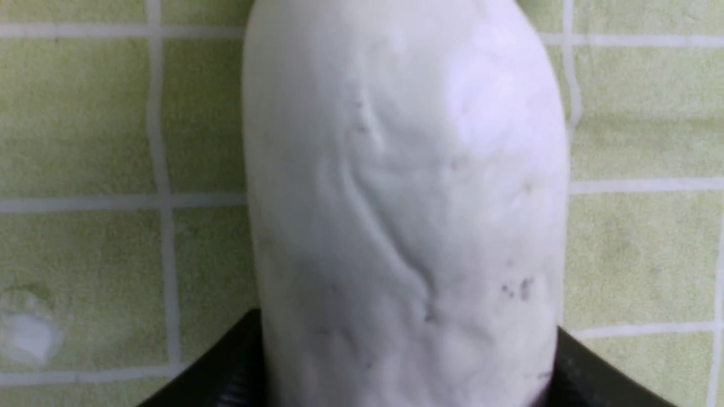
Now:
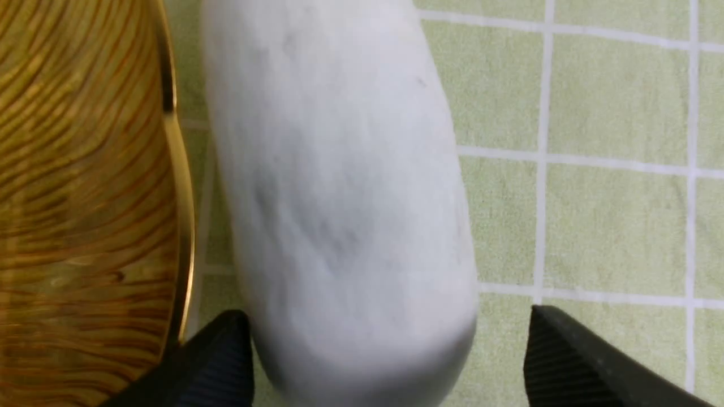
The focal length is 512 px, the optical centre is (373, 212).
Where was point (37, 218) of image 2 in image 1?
out of view
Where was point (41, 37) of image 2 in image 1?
out of view
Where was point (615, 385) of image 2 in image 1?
on the gripper
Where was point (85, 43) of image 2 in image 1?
out of view
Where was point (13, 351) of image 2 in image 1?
out of view
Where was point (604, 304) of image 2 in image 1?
out of view
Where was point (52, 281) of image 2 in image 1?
out of view
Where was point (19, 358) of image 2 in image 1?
out of view
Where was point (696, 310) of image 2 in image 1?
out of view
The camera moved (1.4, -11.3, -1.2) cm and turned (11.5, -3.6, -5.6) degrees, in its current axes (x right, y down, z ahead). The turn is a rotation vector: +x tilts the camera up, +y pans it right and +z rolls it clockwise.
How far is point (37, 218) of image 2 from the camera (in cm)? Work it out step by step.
Same point in image 1: out of view, so can't triangulate
Depth ≈ 13.3 cm
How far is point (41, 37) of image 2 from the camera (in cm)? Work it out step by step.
Same point in image 1: out of view, so can't triangulate
Depth ≈ 13.5 cm
